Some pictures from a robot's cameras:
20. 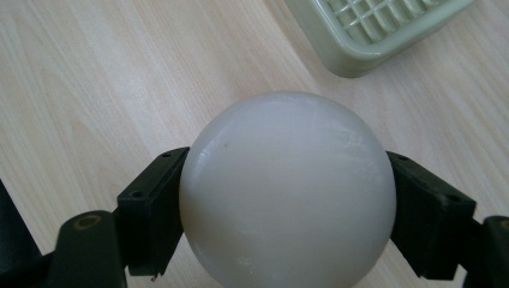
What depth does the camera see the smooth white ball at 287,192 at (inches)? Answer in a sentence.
The camera is separated from the smooth white ball at 287,192 by 2.8 in.
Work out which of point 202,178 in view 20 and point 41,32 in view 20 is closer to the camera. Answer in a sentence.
Looking at point 202,178 in view 20 and point 41,32 in view 20, the camera sits closer to point 202,178 in view 20.
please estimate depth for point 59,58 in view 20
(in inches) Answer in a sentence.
The distance from the camera to point 59,58 in view 20 is 7.0 in.
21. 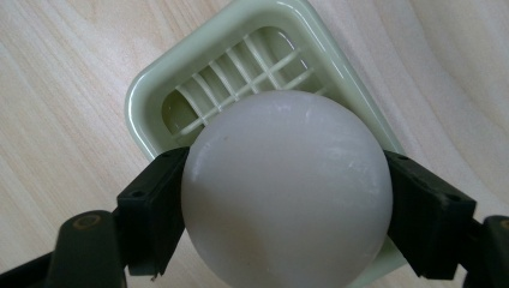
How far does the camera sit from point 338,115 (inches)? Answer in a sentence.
Judging by eye, point 338,115 is 2.9 in from the camera.
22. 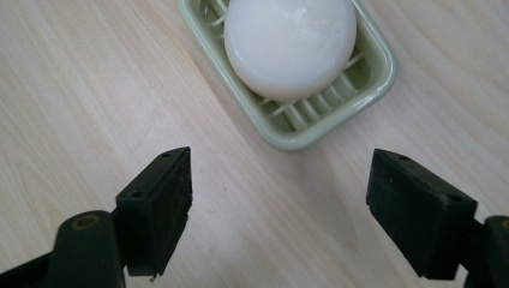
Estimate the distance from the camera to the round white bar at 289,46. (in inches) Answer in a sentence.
Looking through the camera, the round white bar at 289,46 is about 4.8 in away.
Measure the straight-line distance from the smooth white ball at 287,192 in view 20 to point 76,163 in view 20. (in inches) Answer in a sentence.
From the smooth white ball at 287,192 in view 20 to point 76,163 in view 20 it is 6.7 in.
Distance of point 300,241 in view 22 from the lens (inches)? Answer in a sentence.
The estimated depth of point 300,241 in view 22 from the camera is 6.9 in.
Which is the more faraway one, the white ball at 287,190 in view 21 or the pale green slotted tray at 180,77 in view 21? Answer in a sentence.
Of the white ball at 287,190 in view 21 and the pale green slotted tray at 180,77 in view 21, the more distant from the viewpoint is the pale green slotted tray.
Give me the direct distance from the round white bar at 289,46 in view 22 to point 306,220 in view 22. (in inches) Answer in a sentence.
The 3D distance between the round white bar at 289,46 in view 22 and point 306,220 in view 22 comes to 4.4 in.
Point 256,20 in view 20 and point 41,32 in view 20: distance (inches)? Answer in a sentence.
The real-world distance between point 256,20 in view 20 and point 41,32 in view 20 is approximately 5.8 in.
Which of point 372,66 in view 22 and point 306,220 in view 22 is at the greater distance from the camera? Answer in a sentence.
Looking at point 372,66 in view 22 and point 306,220 in view 22, the one further back is point 306,220 in view 22.
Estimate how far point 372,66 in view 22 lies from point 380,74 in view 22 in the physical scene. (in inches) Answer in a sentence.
distance from point 380,74 in view 22 to point 372,66 in view 22 is roughly 0.4 in
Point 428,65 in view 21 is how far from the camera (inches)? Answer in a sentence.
The camera sees point 428,65 in view 21 at a depth of 4.8 in.
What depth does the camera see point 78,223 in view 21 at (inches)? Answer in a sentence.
Looking through the camera, point 78,223 in view 21 is about 2.5 in away.
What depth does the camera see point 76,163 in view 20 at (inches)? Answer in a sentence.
Looking through the camera, point 76,163 in view 20 is about 7.1 in away.
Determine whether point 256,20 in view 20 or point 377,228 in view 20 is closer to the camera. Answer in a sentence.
Between point 377,228 in view 20 and point 256,20 in view 20, the nearer to the camera turns out to be point 377,228 in view 20.
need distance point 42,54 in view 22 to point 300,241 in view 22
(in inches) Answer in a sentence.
As the crow flies, point 42,54 in view 22 to point 300,241 in view 22 is 9.1 in.
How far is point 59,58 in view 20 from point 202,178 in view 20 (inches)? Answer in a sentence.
As the crow flies, point 59,58 in view 20 to point 202,178 in view 20 is 6.8 in.
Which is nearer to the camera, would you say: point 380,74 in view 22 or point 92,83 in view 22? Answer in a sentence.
Point 380,74 in view 22 and point 92,83 in view 22 differ in depth, and the closer of them is point 380,74 in view 22.
